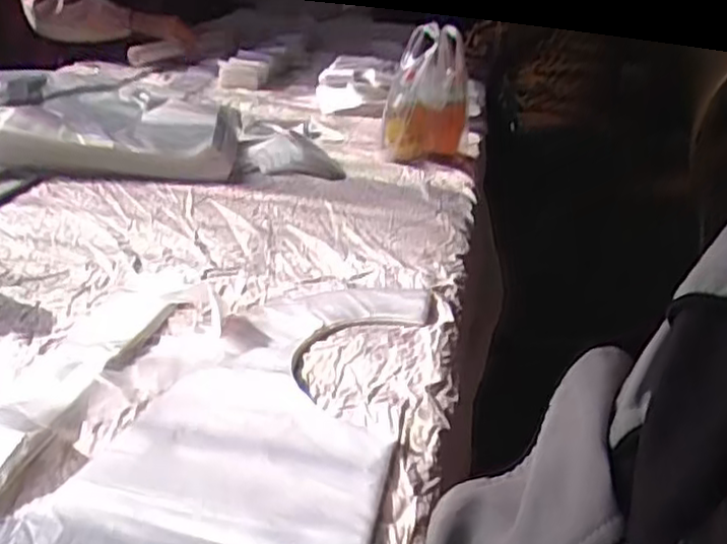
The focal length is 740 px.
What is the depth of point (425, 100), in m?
1.205
